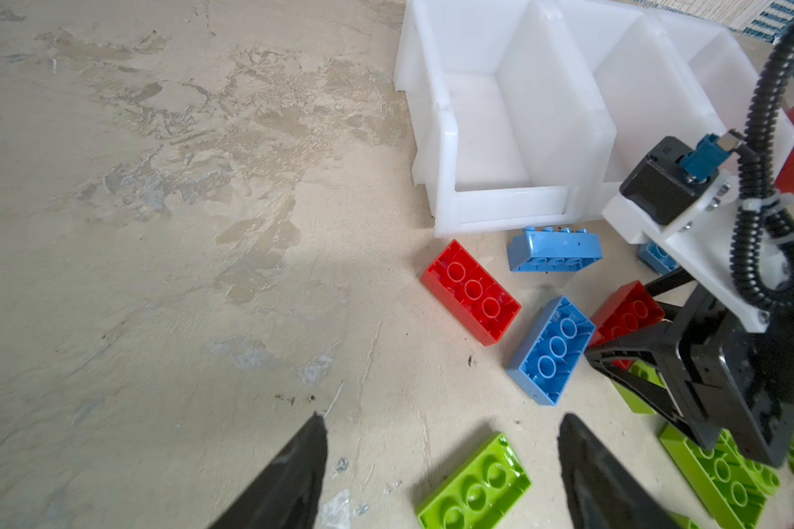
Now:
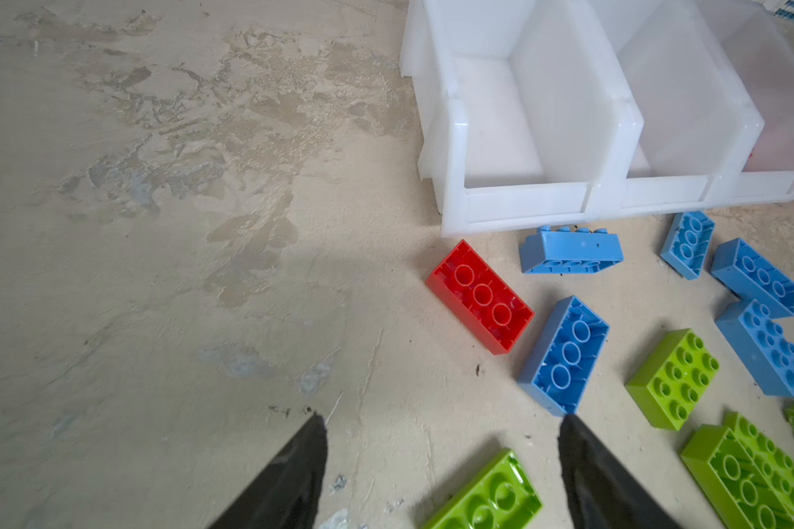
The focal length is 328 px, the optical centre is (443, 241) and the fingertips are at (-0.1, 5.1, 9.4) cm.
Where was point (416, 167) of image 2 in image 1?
[410, 174]
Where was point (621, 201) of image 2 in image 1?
[599, 203]
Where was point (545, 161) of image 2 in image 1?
[529, 168]
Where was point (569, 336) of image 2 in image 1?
[557, 332]
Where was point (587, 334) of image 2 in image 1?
[574, 332]
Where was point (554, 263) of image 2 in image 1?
[539, 260]
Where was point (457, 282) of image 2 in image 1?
[449, 278]
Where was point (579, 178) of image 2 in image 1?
[560, 182]
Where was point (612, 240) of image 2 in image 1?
[592, 240]
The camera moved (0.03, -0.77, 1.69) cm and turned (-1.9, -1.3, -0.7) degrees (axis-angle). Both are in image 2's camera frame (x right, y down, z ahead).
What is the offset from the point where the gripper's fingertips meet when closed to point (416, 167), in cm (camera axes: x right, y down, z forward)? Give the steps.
In image 1: (410, 174)
Lens distortion: small
With the camera's turn undone = (410, 174) rotated by (1.9, 1.3, 0.7) degrees = (418, 162)
Parallax in y = 162 - 167 = -5 px, too small to triangulate
Depth by eye ~ 24.7 cm
Right of the camera ~ -2.0 cm
Down from the camera ~ -5.2 cm
Offset = (right, down, depth) - fingertips = (-2.0, -5.2, 24.7) - (-0.1, 5.1, 9.4) = (-1.9, -10.3, 15.3) cm
Between the fingers? no
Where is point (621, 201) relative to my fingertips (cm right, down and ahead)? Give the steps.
In image 1: (599, 203)
Lens distortion: small
With the camera's turn undone = (599, 203) rotated by (1.9, 1.3, 0.7) degrees = (609, 193)
Parallax in x = 609 - 621 = -12 px
Pixels from centre = 609 - 443 = 166 px
Depth = (focal length * move right - pixels from centre * move ahead) / parallax = (328 * 0.03 - 166 * 1.69) / (-12) = (9.84 - 280.54) / (-12) = -270.7 / (-12) = 22.6 cm
Right of the camera ~ 12.4 cm
Down from the camera ~ -2.6 cm
Offset = (right, down, depth) - fingertips = (12.4, -2.6, 22.6) - (-0.1, 5.1, 9.4) = (12.5, -7.7, 13.2) cm
Between the fingers? no
